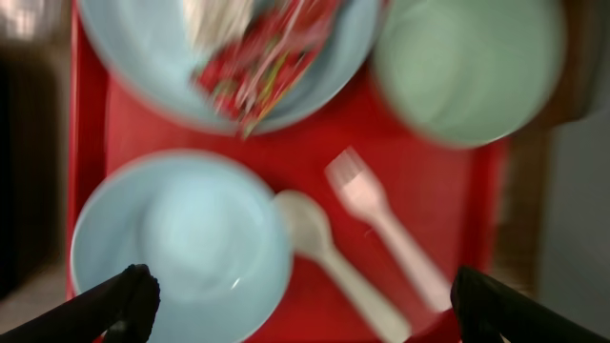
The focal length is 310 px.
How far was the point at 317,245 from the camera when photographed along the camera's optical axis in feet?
0.734

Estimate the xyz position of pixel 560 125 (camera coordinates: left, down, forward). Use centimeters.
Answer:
(-21.6, -4.0, 25.9)

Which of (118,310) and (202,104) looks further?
(202,104)

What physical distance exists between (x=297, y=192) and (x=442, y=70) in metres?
0.146

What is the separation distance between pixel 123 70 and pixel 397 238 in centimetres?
21.9

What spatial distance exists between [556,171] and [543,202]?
29mm

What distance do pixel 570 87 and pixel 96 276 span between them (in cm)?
38.4

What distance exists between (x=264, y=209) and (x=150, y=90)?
108 millimetres

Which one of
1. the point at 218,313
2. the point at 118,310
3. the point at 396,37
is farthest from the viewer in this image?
the point at 396,37

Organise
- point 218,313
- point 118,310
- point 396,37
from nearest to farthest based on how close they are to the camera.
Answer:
1. point 118,310
2. point 218,313
3. point 396,37

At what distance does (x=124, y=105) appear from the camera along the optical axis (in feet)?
0.672

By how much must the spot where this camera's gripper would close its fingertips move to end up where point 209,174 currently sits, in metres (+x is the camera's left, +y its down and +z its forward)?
(0.064, -0.032, 0.112)

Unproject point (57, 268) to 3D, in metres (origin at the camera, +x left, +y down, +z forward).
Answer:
(0.169, 0.065, 0.208)

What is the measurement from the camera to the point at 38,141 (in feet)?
0.653

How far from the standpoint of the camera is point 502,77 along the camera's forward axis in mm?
223

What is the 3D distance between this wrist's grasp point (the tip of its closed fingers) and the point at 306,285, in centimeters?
14.9

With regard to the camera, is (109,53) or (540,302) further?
(540,302)

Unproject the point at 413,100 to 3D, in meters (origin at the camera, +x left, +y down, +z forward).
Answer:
(-0.082, -0.055, 0.236)

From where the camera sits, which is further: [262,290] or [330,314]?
[330,314]

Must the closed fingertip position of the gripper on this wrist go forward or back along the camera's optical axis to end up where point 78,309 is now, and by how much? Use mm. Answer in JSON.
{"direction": "back", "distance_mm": 29}

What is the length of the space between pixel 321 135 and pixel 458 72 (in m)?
0.120

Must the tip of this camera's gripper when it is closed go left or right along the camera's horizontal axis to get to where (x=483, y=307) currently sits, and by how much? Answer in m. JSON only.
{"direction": "right", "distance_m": 0.047}

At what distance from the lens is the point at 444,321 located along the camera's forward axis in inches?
10.10

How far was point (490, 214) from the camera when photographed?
241mm

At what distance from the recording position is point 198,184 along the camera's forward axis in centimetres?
21.4

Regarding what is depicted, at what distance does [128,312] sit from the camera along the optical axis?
0.081 m

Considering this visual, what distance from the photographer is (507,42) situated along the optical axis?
218mm
